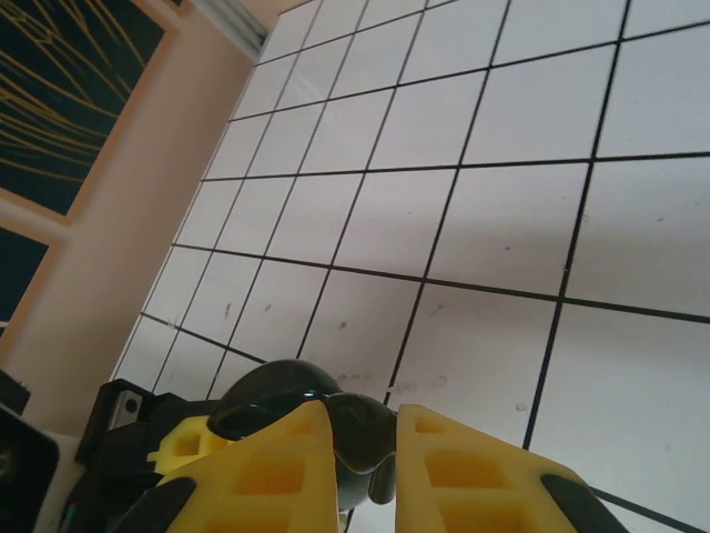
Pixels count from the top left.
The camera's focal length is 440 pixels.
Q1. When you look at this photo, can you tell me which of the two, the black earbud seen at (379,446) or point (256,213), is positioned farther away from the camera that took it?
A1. point (256,213)

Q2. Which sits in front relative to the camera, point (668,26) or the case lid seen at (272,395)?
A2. the case lid seen at (272,395)

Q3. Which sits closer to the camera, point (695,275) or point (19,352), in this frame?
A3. point (695,275)

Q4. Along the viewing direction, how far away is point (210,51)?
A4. ~694 mm

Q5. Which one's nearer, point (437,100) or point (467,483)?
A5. point (467,483)

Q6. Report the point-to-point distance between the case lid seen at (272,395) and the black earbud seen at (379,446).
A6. ~52 mm

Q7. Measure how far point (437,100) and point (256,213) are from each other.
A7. ~234 mm

